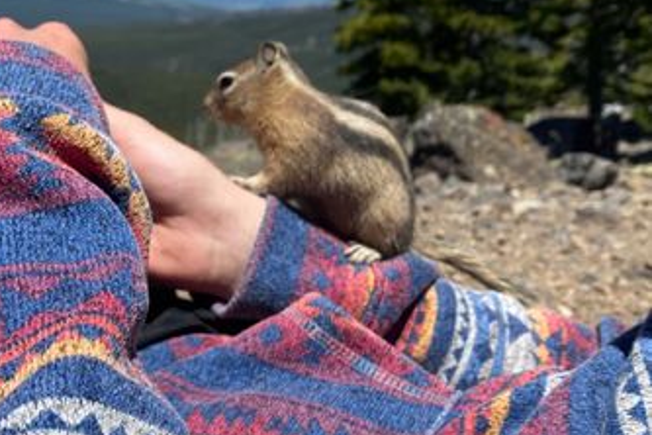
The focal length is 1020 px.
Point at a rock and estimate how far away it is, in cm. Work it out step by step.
Pixel: (474, 147)
Endpoints: (410, 130), (547, 165)
Apparent span = sqrt((547 - 410)^2 + (165 - 130)^2) = 141 px
Actual span: about 44.7 cm
Depth = focal length * actual span / apparent span = 1020 * 44.7 / 141 = 323.4 cm
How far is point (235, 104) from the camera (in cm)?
161.2
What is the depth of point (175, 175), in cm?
88.3
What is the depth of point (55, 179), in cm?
55.6
